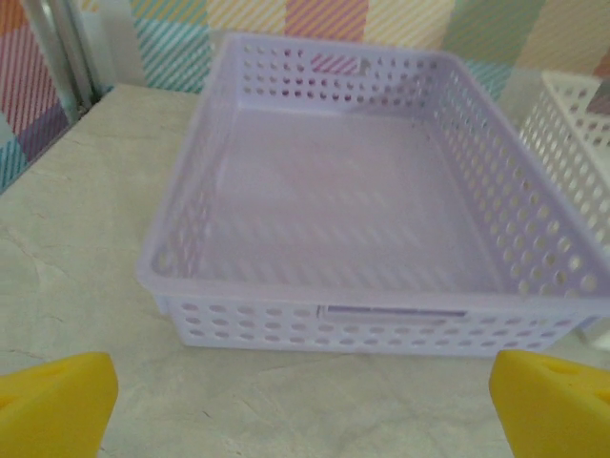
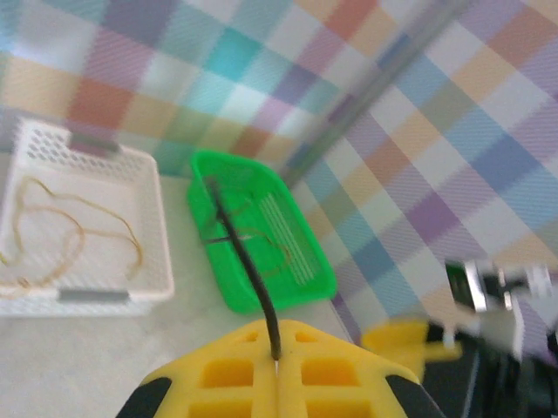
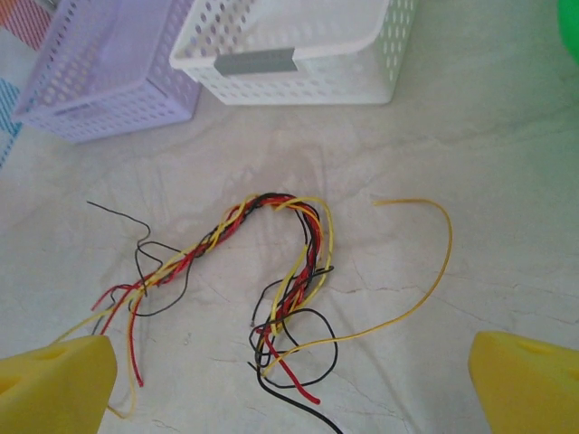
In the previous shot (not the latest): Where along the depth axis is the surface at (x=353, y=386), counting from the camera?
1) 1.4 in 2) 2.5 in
2)
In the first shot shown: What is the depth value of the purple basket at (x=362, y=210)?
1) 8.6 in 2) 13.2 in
2)
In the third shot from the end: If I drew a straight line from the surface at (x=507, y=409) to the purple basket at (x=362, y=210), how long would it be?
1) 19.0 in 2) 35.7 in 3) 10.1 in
3)
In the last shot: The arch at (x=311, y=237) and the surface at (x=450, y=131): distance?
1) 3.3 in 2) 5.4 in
2)
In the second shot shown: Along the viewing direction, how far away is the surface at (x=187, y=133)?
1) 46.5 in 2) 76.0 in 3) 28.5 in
3)
